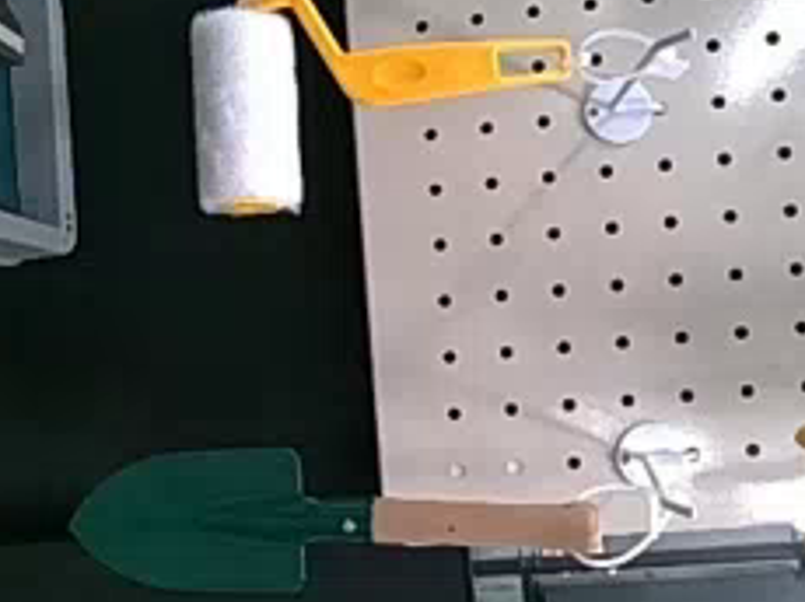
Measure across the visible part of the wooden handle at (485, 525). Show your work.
Real size ≈ 8.5 cm
Opposite edges: (375, 523), (596, 528)
Size in the image = √((596 − 375)² + (528 − 523)²) = 221 px
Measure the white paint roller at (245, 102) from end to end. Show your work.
Real size ≈ 8.3 cm
Opposite edges: (239, 7), (252, 213)
Size in the image = √((252 − 239)² + (213 − 7)²) = 206 px
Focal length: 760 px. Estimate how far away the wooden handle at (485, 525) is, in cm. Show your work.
Distance = focal length × real size ÷ size in the image = 760 × 8.5 ÷ 221 = 29.2 cm
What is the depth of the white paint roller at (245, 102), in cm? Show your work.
Distance = focal length × real size ÷ size in the image = 760 × 8.3 ÷ 206 = 30.6 cm
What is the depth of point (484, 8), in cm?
39.4
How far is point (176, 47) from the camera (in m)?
0.43
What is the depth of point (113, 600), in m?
0.44
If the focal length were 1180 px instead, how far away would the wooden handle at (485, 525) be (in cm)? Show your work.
Distance = focal length × real size ÷ size in the image = 1180 × 8.5 ÷ 221 = 45.4 cm
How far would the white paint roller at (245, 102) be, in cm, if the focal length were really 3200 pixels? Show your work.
Distance = focal length × real size ÷ size in the image = 3200 × 8.3 ÷ 206 = 128.9 cm
